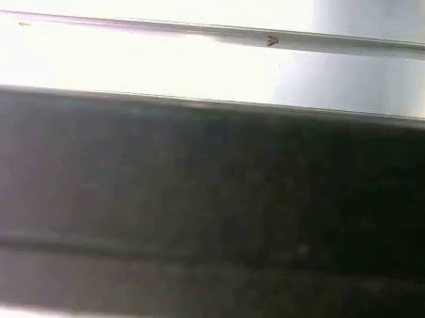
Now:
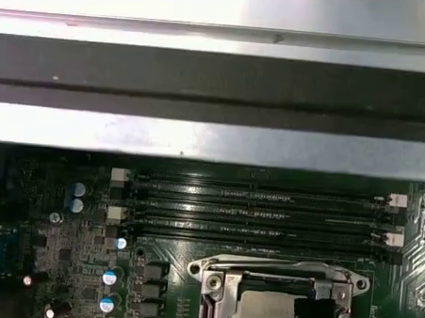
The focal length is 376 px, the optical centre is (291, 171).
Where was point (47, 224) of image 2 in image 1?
out of view
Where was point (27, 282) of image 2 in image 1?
out of view
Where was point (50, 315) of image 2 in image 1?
out of view
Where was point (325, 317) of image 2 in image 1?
out of view
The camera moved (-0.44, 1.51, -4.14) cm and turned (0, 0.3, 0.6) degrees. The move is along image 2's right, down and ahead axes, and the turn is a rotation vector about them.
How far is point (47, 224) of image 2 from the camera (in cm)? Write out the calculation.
Same point in image 1: out of view, so can't triangulate
Depth by eye ~ 21.1 cm
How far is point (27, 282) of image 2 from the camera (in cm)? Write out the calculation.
Same point in image 1: out of view, so can't triangulate
Depth by eye ~ 19.9 cm
